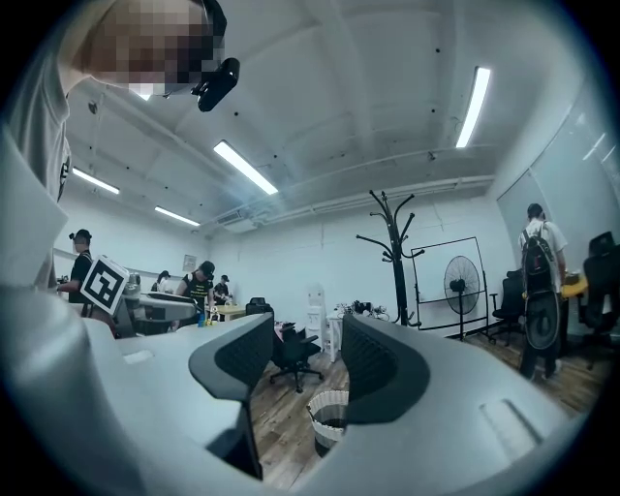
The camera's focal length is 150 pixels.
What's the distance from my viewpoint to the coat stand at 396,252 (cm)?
66.4 centimeters
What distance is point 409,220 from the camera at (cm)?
56.2 centimeters
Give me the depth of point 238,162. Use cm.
168.0 centimeters
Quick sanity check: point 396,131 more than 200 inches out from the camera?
no
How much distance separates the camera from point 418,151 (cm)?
165.7 centimeters
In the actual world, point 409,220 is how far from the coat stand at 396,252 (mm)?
177 millimeters
